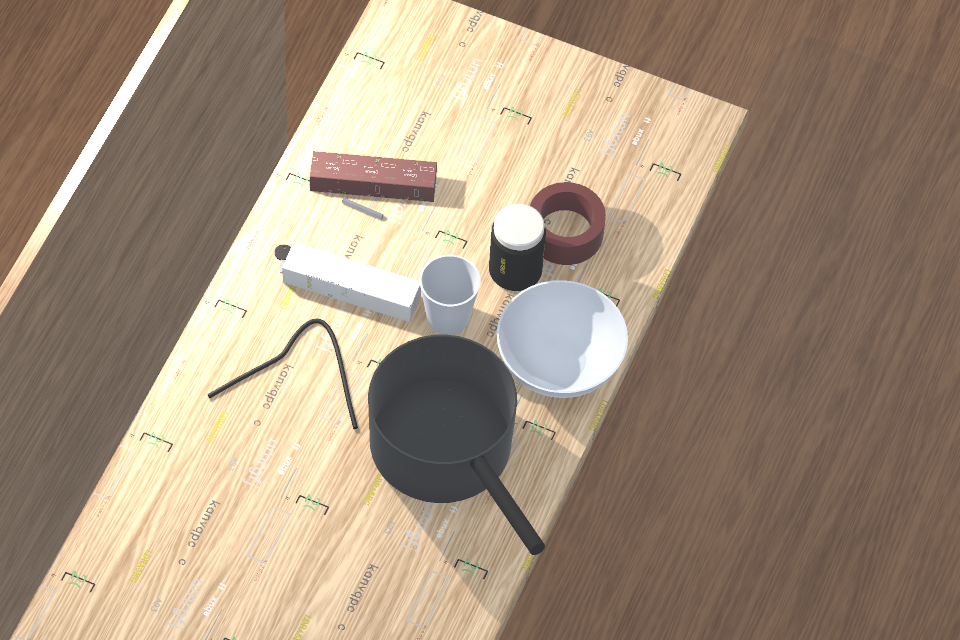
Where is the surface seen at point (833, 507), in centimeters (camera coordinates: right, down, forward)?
(58.3, 30.9, 559.4)

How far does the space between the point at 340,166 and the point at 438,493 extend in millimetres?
538

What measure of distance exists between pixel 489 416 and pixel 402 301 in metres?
0.20

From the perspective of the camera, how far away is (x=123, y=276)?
4.95m

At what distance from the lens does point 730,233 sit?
586.6 centimetres

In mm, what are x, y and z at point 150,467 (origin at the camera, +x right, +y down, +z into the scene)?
(-446, 200, 4594)

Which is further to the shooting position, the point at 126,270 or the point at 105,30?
the point at 105,30

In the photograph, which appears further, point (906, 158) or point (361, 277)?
point (906, 158)

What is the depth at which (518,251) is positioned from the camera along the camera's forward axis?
4.67 m

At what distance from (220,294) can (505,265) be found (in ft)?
1.32

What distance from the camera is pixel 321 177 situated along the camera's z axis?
4.80 metres

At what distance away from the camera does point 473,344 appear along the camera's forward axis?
4.58 meters

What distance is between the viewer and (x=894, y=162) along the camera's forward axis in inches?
234.43

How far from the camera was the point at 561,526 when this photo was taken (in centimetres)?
555.8

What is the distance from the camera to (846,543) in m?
5.56

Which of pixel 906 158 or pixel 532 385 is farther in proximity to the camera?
pixel 906 158

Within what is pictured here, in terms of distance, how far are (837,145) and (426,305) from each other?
1.51 meters

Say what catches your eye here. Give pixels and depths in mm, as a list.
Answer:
- pot (446, 424): 4639 mm
